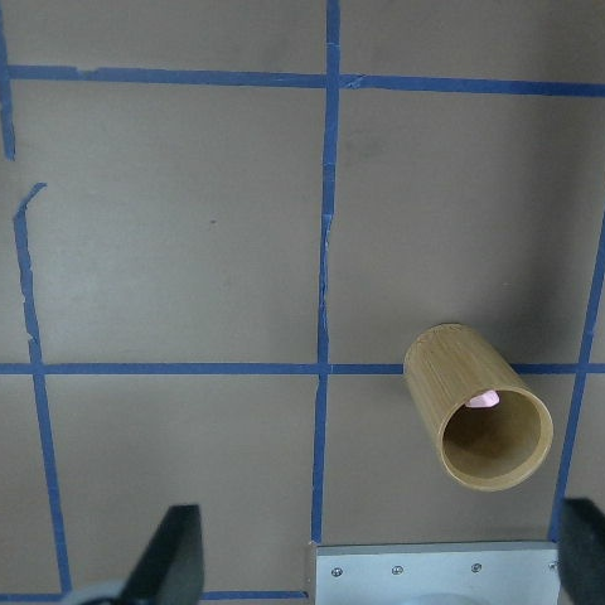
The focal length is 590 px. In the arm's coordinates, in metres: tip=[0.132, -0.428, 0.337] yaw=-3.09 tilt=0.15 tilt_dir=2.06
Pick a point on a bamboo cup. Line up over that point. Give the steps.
Bamboo cup: at (490, 448)
Where the gripper would land: (321, 273)
Gap right in the image ≈ 0.124 m
Gap up in the image ≈ -0.126 m
Image right, in the arm's axes = (cos(yaw), sin(yaw)) = (cos(-3.09), sin(-3.09)) = (-0.999, -0.052)
Image up, in the arm's axes = (-sin(yaw), cos(yaw)) = (0.052, -0.999)
Move = gap right · image right + gap up · image up = 0.124 · (-0.999, -0.052) + (-0.126) · (0.052, -0.999) = (-0.130, 0.119) m
Target = tip + move = (0.132, -0.428) + (-0.130, 0.119) = (0.002, -0.309) m
Distance to move = √((-0.130)² + 0.119²) = 0.176 m
Already lined up (within 0.02 m)? 0.176 ≥ 0.02, so no
